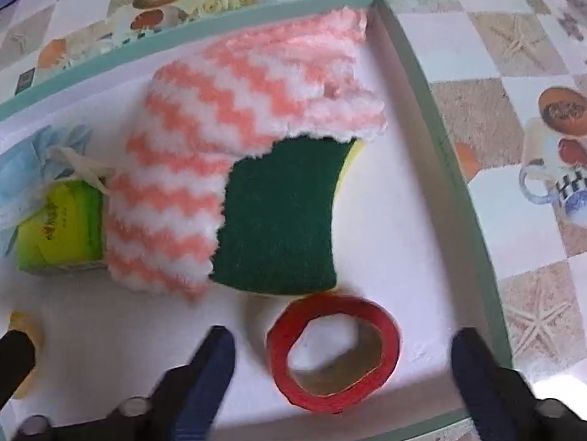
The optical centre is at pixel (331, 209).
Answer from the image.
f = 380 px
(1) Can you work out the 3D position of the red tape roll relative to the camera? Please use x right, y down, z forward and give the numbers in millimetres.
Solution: (-14, 34, 163)
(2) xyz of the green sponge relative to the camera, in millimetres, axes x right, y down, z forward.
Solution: (-26, 2, 154)
